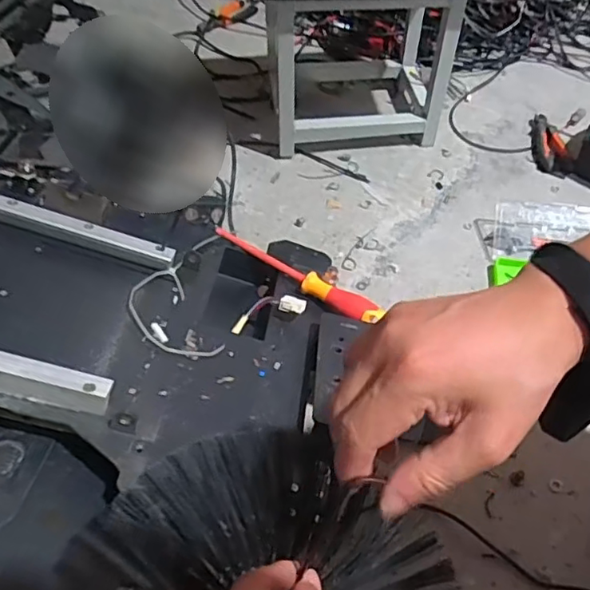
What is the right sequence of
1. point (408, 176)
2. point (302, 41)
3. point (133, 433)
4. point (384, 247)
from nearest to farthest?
1. point (133, 433)
2. point (384, 247)
3. point (408, 176)
4. point (302, 41)

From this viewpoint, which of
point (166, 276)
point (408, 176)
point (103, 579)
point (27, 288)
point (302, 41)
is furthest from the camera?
point (302, 41)

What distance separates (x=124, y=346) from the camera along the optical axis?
21.84 inches

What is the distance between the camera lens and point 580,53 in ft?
3.953

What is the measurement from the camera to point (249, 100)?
1.104 m

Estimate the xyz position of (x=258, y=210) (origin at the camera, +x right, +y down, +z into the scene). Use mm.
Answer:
(-55, -136, 938)

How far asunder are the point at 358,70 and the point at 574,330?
0.936 meters

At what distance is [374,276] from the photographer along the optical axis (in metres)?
0.847

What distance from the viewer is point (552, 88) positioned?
1.135 metres

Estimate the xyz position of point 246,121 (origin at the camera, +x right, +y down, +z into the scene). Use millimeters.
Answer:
(-85, -317, 1068)

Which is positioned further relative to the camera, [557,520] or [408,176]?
[408,176]

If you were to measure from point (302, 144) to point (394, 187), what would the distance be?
181 millimetres

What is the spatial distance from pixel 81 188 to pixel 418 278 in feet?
1.530

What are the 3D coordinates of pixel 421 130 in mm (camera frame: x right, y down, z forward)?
(228, -293, 1007)

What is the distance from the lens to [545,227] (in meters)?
0.860

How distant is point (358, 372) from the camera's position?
299 millimetres

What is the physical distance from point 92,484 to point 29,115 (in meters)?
0.601

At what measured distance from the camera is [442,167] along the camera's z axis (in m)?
0.991

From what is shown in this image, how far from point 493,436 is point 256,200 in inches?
28.88

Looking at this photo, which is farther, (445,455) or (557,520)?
(557,520)

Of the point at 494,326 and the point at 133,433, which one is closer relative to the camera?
the point at 494,326

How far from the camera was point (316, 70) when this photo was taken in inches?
43.18

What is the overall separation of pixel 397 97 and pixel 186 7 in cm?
55.7
